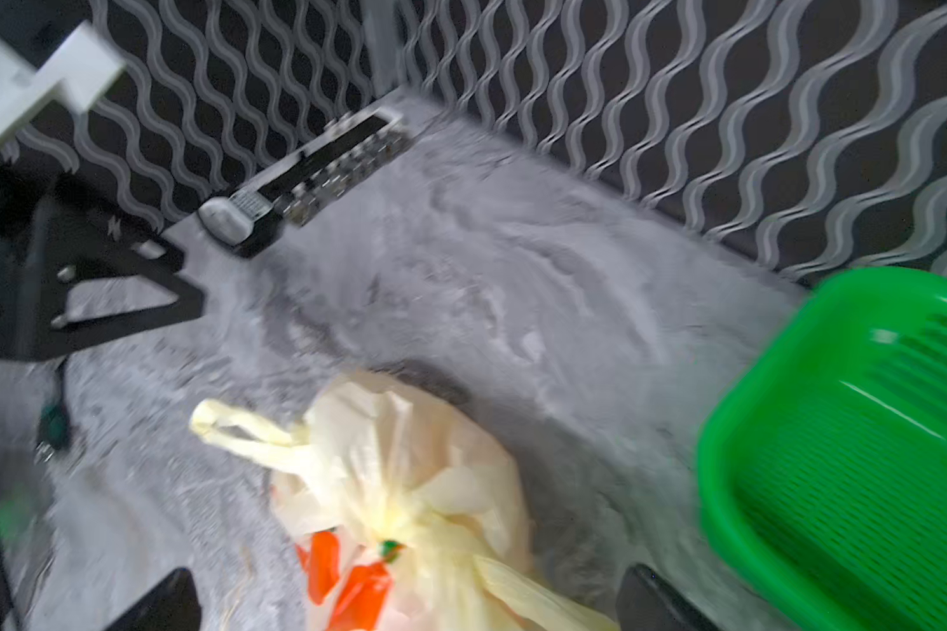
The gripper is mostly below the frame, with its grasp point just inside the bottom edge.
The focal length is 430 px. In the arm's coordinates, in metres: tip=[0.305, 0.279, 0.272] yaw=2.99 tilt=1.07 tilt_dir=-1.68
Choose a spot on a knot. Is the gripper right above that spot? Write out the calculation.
Knot: at (401, 525)
Where the gripper would land: (432, 628)
Gap right in the image ≈ -0.013 m
Gap up in the image ≈ 0.037 m
Image right, in the arm's axes = (cos(yaw), sin(yaw)) = (cos(2.99), sin(2.99)) = (-0.989, 0.151)
Image up, in the arm's axes = (-sin(yaw), cos(yaw)) = (-0.151, -0.989)
Move = gap right · image right + gap up · image up = -0.013 · (-0.989, 0.151) + 0.037 · (-0.151, -0.989) = (0.007, -0.039) m
Goal = tip + move = (0.305, 0.279) + (0.007, -0.039) = (0.312, 0.240) m
Length of the move = √(0.007² + (-0.039)²) = 0.040 m
Lined up (within 0.02 m)? 0.040 ≥ 0.02, so no
